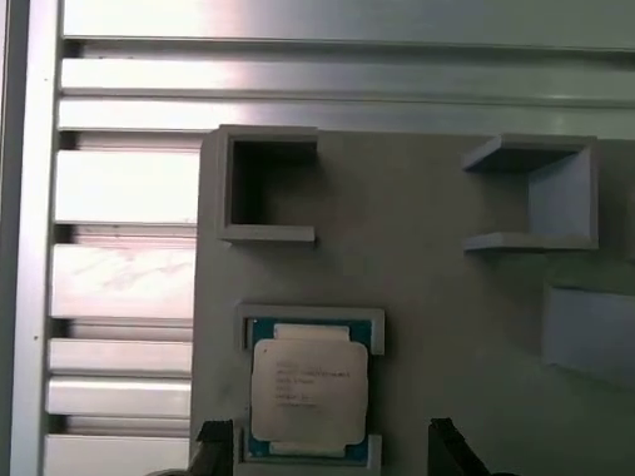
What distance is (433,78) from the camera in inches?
8.47

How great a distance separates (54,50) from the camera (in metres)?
0.21

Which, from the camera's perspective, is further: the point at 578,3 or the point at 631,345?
the point at 578,3

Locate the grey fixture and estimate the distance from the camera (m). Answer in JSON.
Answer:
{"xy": [466, 350], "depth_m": 0.202}

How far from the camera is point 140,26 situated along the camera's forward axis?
0.21m

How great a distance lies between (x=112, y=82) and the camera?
211mm

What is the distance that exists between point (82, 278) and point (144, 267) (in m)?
0.03

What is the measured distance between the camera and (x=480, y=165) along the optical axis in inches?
7.71

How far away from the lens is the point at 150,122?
0.691 feet

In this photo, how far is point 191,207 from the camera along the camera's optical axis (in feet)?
0.69

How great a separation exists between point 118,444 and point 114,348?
1.56 inches

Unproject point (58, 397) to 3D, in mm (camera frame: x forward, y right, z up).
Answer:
(204, -109, -67)

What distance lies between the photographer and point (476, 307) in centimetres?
20.3

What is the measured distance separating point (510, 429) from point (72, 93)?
0.23 m

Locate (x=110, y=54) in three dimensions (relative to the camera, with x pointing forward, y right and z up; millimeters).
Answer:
(213, -90, 80)

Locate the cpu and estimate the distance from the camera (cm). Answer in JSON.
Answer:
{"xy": [309, 383], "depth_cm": 18.4}

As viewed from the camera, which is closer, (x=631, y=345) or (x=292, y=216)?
(x=631, y=345)

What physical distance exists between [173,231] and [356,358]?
9.2cm
